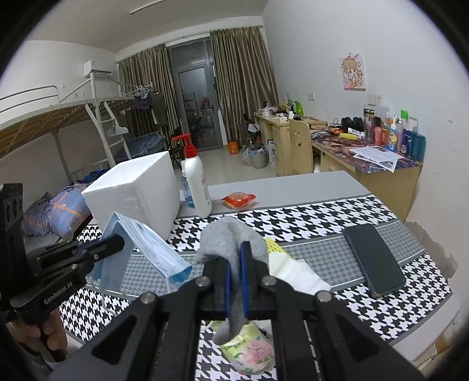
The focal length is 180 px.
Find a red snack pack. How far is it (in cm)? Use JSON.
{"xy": [239, 199], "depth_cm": 43.6}
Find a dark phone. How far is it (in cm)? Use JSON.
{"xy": [373, 258], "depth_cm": 22.5}
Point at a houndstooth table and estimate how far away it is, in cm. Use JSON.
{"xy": [322, 217], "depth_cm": 36.7}
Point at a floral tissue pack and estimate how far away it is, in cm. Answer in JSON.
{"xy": [252, 349], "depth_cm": 14.8}
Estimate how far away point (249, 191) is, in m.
0.513
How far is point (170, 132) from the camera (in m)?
3.551
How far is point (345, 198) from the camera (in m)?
0.411
